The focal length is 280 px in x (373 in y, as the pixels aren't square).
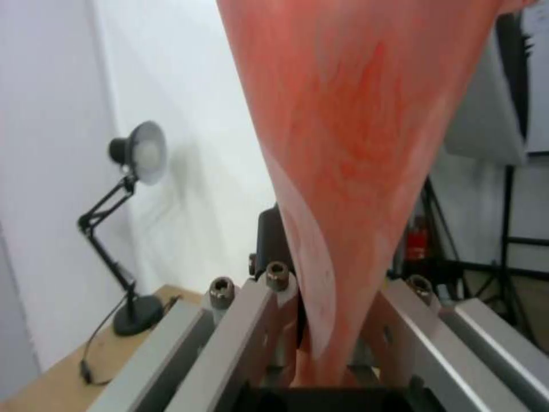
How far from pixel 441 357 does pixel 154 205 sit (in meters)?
1.06

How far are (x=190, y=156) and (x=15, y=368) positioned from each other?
2.887 feet

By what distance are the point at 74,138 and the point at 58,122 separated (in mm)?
58

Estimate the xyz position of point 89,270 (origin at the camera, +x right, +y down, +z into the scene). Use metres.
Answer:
(-0.712, 0.182, 1.073)

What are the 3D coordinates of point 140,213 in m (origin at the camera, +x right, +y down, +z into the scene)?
(-0.513, 0.015, 1.071)

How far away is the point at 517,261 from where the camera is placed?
7.645ft

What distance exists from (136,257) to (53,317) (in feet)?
1.04

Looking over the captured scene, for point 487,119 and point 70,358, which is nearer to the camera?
point 70,358

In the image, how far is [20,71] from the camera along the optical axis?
0.88 meters

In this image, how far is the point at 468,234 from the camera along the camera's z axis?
2532mm

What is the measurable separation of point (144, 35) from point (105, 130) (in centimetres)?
33.1

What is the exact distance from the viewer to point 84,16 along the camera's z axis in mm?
943

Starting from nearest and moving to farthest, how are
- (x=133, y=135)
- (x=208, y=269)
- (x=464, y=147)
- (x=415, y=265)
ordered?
(x=133, y=135) < (x=208, y=269) < (x=464, y=147) < (x=415, y=265)

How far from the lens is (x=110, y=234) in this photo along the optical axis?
1.07 m

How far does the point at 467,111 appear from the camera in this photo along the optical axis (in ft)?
4.76

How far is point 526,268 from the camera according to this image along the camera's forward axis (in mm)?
2309

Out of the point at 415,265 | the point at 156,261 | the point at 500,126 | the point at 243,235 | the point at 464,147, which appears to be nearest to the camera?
the point at 243,235

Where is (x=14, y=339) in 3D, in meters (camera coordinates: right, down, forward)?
(-0.929, 0.353, 1.000)

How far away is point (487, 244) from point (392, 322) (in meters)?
3.03

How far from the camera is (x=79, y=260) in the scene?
104.8cm

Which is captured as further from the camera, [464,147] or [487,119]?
[464,147]

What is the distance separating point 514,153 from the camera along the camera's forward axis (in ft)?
4.35

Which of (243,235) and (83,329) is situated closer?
(243,235)
